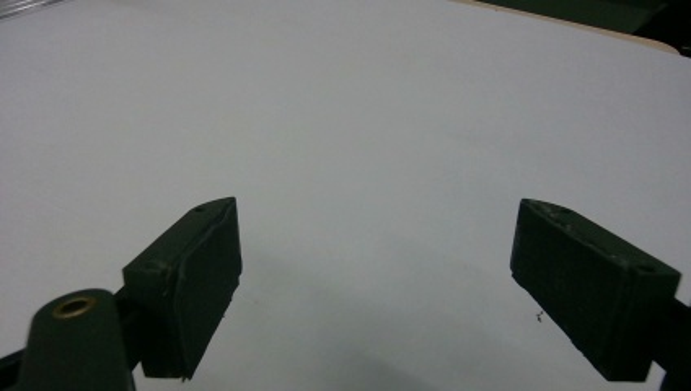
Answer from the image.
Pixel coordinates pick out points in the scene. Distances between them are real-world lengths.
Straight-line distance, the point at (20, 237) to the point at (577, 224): 21.0 cm.
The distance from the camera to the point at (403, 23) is 33.2 cm.
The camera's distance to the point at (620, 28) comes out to 134.4 cm.
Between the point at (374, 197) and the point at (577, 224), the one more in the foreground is the point at (577, 224).
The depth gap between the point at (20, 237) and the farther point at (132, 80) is 8.8 cm.
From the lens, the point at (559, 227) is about 7.8 cm away.
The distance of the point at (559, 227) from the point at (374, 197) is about 10.9 cm.
